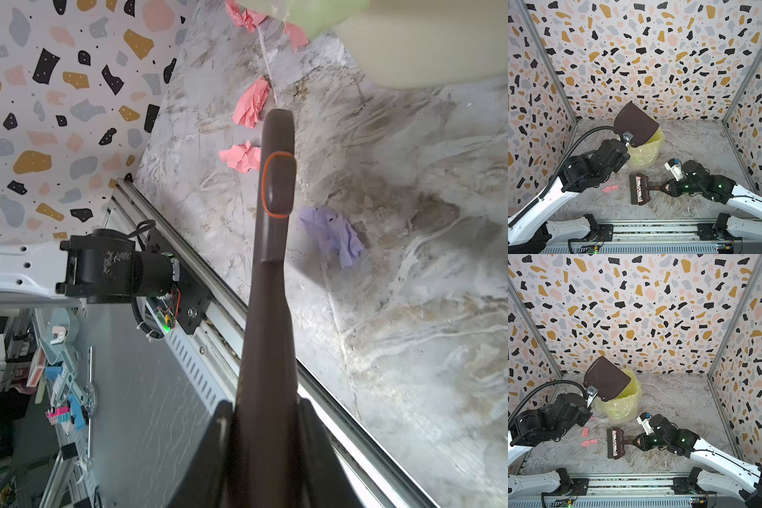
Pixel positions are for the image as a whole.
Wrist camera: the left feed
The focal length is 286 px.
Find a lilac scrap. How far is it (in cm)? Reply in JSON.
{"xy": [334, 235], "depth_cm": 29.4}
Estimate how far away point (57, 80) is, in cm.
50.9
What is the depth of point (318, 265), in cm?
30.2
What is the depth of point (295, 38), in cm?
35.2
